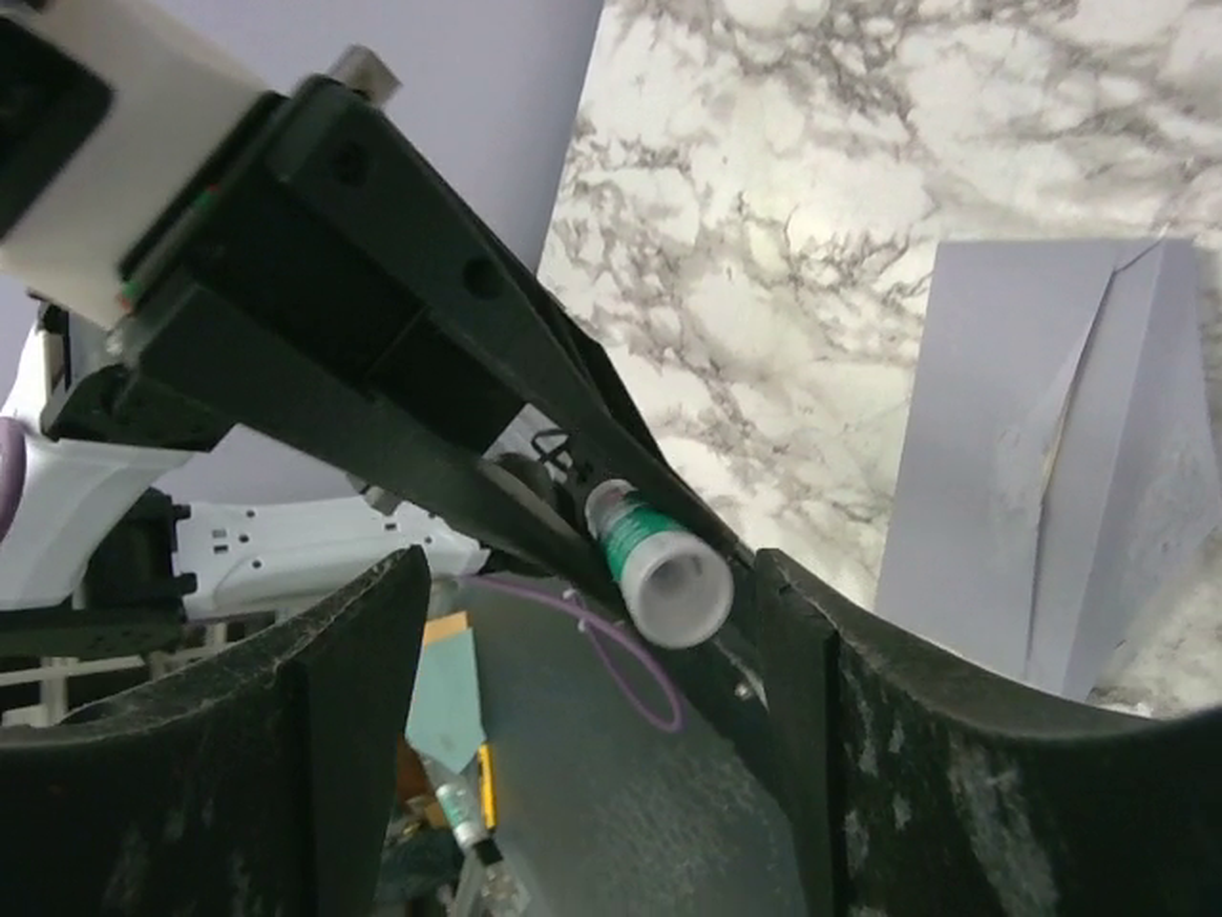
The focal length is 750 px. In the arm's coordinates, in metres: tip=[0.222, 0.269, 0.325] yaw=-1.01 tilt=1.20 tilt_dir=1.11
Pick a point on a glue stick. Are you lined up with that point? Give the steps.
Glue stick: at (676, 583)
Spot straight below the gripper: (623, 559)
Gap right in the image ≈ 0.017 m
Gap up in the image ≈ -0.003 m
Image right, in the arm's axes = (cos(yaw), sin(yaw)) = (cos(-1.01), sin(-1.01)) = (0.532, -0.847)
Image up, in the arm's axes = (-sin(yaw), cos(yaw)) = (0.847, 0.532)
Move = gap right × image right + gap up × image up = 0.017 × (0.532, -0.847) + (-0.003) × (0.847, 0.532) = (0.007, -0.016) m
New position = tip + move = (0.222, 0.269) + (0.007, -0.016) = (0.229, 0.253) m
Length of the move = √(0.007² + (-0.016)²) = 0.017 m
Lined up (within 0.02 m)? 0.017 < 0.02, so yes
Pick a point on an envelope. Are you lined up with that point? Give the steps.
Envelope: at (1058, 488)
Spot straight below the gripper: (623, 559)
Gap right in the image ≈ -0.043 m (as if seen from straight overhead; perspective puts the point's pixel right of the landing spot)
Gap up in the image ≈ 0.015 m
Image right, in the arm's axes = (cos(yaw), sin(yaw)) = (cos(-1.01), sin(-1.01)) = (0.532, -0.847)
Image up, in the arm's axes = (-sin(yaw), cos(yaw)) = (0.847, 0.532)
Move = gap right × image right + gap up × image up = -0.043 × (0.532, -0.847) + 0.015 × (0.847, 0.532) = (-0.010, 0.044) m
New position = tip + move = (0.222, 0.269) + (-0.010, 0.044) = (0.212, 0.313) m
Length of the move = √((-0.010)² + 0.044²) = 0.045 m
Lined up (within 0.02 m)? 0.045 ≥ 0.02, so no
